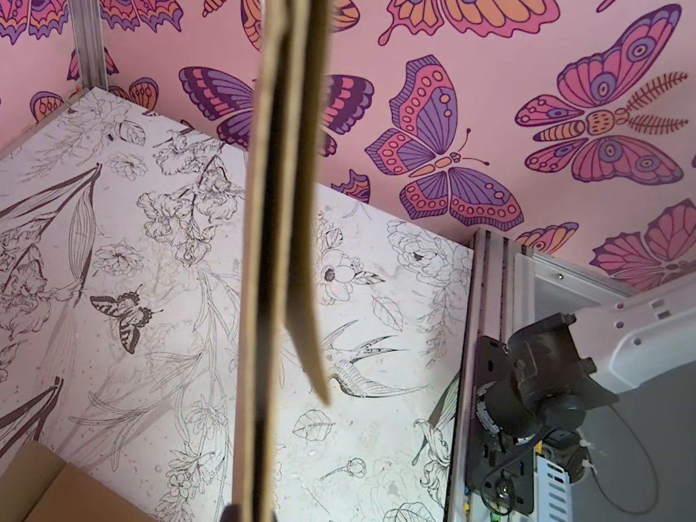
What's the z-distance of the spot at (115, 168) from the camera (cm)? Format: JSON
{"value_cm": 60.2}

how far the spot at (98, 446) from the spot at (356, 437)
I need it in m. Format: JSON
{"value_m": 0.278}

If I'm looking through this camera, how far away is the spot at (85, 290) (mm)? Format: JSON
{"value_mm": 465}

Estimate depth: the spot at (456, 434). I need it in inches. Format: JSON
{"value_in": 20.9}

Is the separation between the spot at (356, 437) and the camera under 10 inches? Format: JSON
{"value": false}

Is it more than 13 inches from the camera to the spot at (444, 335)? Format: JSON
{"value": true}

